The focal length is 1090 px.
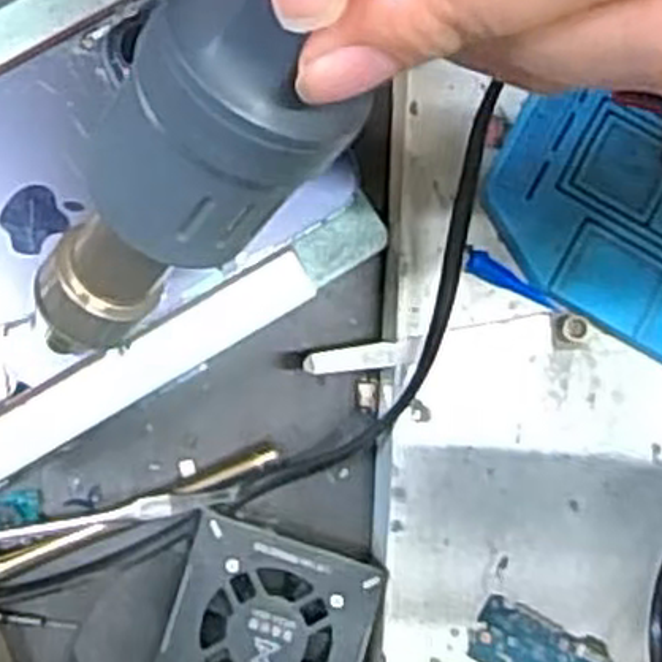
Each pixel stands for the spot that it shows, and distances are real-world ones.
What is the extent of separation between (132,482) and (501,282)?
0.13 m

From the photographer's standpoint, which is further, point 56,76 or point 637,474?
point 637,474

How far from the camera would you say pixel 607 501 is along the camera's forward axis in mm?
336

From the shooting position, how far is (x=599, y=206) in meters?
0.33

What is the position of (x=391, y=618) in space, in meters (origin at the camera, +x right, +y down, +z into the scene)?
(0.016, 0.082, 0.328)

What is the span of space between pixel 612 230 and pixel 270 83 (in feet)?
0.60

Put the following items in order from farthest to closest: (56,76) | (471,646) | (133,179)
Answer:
(471,646) > (56,76) > (133,179)

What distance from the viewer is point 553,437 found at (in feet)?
1.11

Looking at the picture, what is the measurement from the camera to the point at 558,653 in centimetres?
33.1

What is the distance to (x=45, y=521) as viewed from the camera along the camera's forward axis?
0.33m

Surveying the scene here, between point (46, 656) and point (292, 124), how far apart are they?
0.717 feet

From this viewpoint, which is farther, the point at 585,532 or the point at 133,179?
the point at 585,532

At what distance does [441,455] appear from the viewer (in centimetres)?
33.3

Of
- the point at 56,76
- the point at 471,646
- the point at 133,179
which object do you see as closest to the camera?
the point at 133,179

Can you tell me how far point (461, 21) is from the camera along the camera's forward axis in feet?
0.50

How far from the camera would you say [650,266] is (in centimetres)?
33.3

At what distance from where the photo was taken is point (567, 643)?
0.33m

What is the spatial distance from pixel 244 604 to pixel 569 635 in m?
0.09

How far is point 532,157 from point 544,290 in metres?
0.04

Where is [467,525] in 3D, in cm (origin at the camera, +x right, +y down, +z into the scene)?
(3.9, 5.6, 33.2)

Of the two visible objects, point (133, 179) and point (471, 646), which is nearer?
point (133, 179)

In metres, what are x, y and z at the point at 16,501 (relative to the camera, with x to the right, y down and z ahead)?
(-0.096, 0.052, 0.331)
